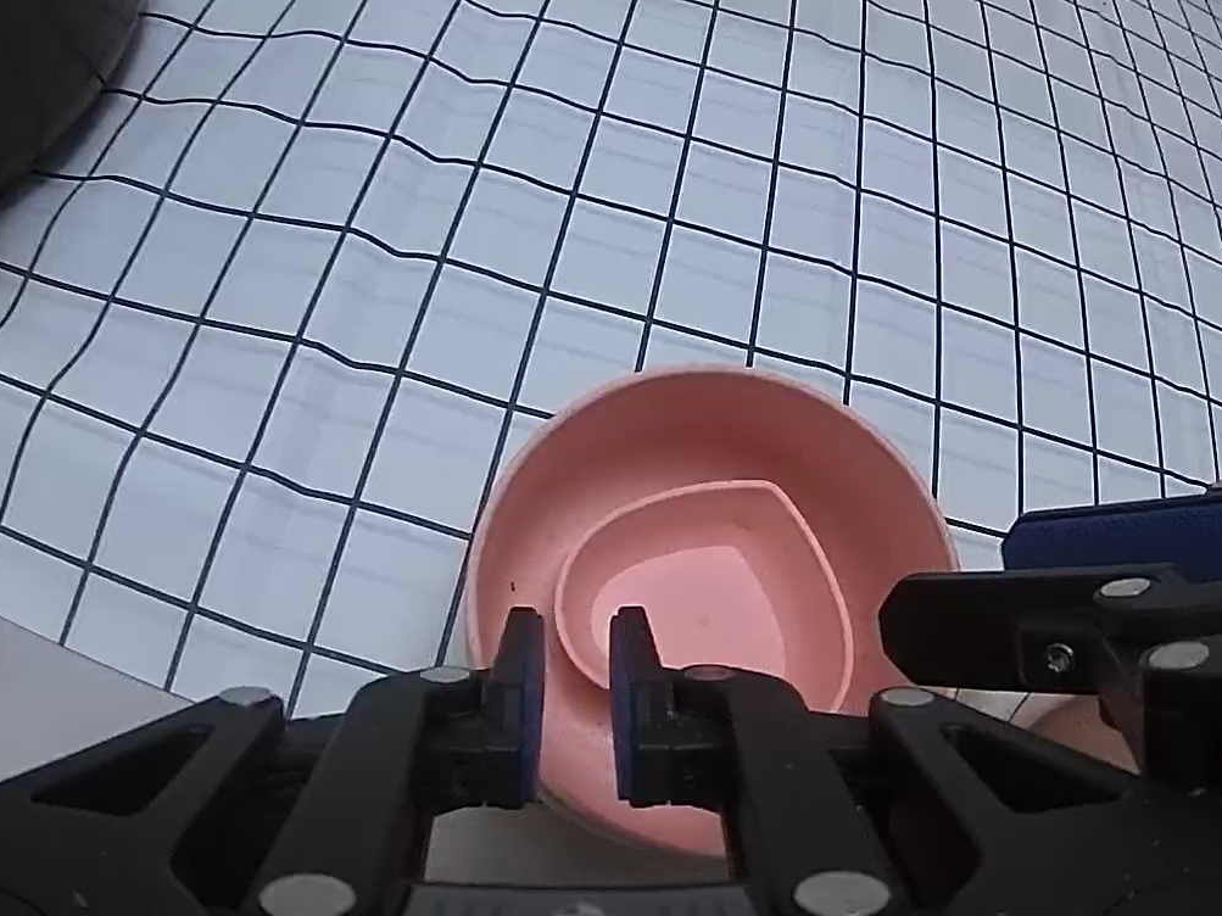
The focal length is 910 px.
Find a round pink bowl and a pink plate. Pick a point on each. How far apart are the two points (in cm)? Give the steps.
Round pink bowl: pixel (649, 433), depth ≈ 21.9 cm
Pink plate: pixel (724, 565), depth ≈ 23.1 cm
Offset across the image ≈ 4.0 cm
Depth offset = 23.1 - 21.9 = 1.2 cm
Straight-line distance = √(offset across the image² + depth offset²) = √(4.0² + 1.2²) = 4.2 cm
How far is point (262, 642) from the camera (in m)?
0.256
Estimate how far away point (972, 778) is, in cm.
7.5
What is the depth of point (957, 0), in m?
0.458
